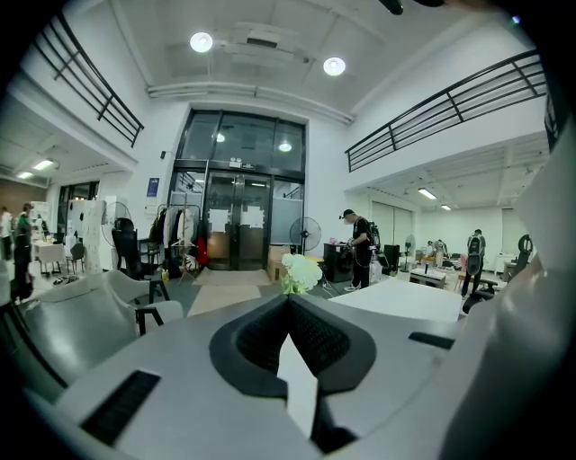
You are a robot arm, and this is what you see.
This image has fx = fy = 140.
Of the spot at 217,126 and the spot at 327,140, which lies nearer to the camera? spot at 217,126
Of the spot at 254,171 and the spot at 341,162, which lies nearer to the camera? spot at 254,171
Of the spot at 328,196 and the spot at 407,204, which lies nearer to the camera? spot at 328,196
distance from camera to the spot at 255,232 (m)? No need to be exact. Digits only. 3.5
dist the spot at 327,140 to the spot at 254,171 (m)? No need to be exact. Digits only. 2.6
